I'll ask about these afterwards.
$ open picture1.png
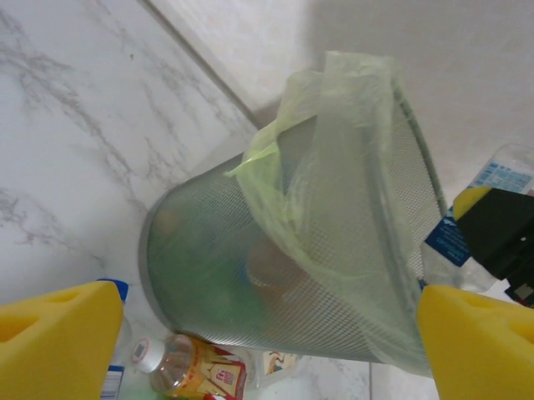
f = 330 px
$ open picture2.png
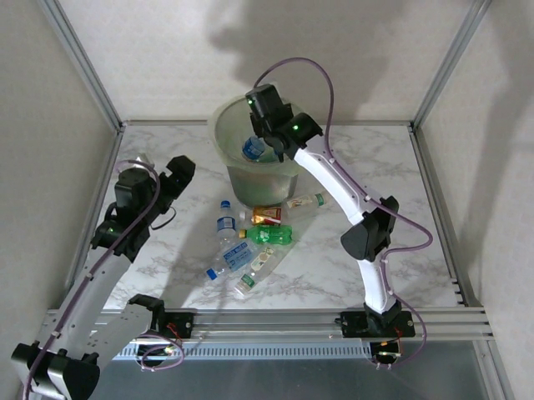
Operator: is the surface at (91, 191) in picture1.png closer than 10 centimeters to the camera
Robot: no
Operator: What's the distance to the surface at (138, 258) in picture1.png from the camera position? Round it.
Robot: 36 centimeters
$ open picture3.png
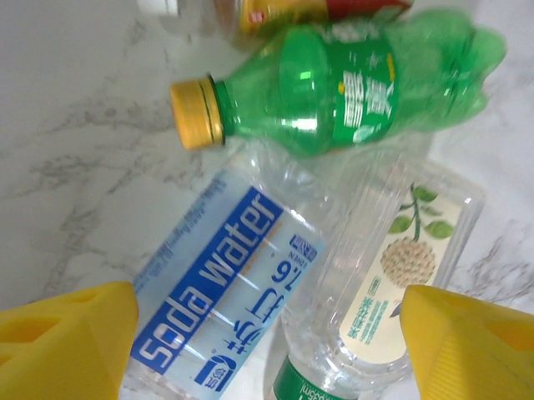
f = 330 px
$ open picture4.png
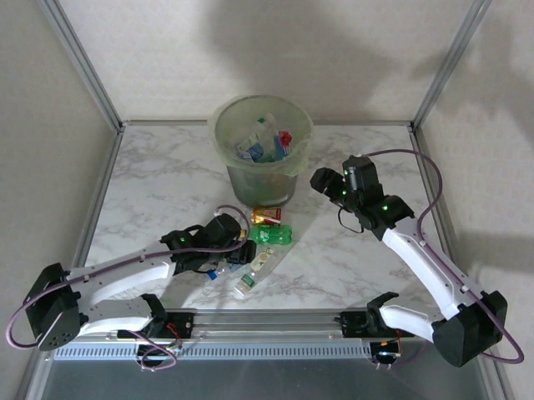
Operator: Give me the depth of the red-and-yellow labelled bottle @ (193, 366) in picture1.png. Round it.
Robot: 32 centimeters
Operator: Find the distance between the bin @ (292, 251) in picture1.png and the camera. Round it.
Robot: 22 centimeters
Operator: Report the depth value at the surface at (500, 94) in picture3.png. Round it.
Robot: 23 centimeters
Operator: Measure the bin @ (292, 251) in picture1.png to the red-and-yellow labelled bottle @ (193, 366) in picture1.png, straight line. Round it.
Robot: 19 centimeters
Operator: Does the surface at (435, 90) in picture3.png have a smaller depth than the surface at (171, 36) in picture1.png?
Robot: yes
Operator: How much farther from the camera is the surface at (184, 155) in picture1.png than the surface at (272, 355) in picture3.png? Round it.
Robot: 27 centimeters
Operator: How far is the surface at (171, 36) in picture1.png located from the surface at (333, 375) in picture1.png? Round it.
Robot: 67 centimeters
